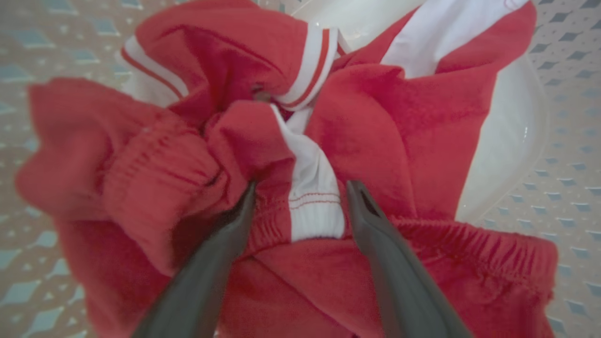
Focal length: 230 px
Pixel 500,164 is how far from pixel 541,41 in m? Tell me briefly.
Answer: ~0.077 m
Tell me the distance from the viewpoint to pixel 541,41. I need it in m. Tell me briefly.
Answer: Close to 0.124 m.
Quick one: depth of pixel 500,164 in m? Answer in a sentence.
Answer: Its depth is about 0.151 m.
how far apart pixel 344,13 and pixel 515,187
I need it in m. Tell me briefly.
Answer: 0.158 m or so.
From this vantage point, how far off is pixel 550,162 in m? Answer in a sentence.
Answer: Its depth is about 0.127 m.
Q: distance between pixel 506,159 and pixel 550,162 in m? Answer in a sentence.
Answer: It comes to 0.024 m.
How far into the scene is pixel 506,159, counting from the camera in m? Answer in a sentence.
Answer: It's roughly 0.149 m from the lens.
